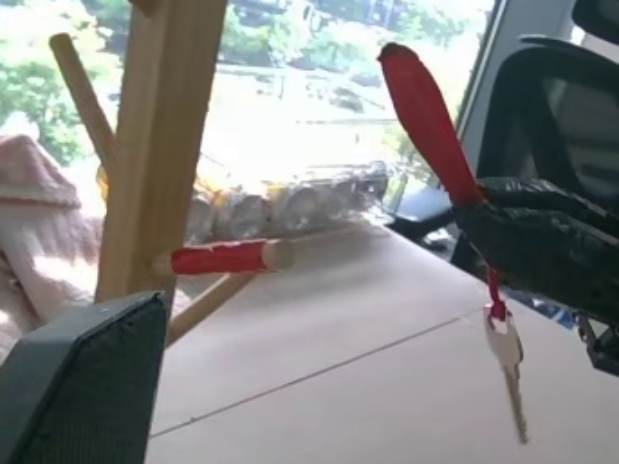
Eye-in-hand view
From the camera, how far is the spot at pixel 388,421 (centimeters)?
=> 47.4 centimeters
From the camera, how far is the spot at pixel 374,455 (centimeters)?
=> 43.4 centimeters
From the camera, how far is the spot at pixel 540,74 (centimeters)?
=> 115.5 centimeters
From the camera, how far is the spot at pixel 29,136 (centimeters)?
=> 50.3 centimeters
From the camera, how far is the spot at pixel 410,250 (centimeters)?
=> 78.5 centimeters
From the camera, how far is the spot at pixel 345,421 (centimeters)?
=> 46.4 centimeters
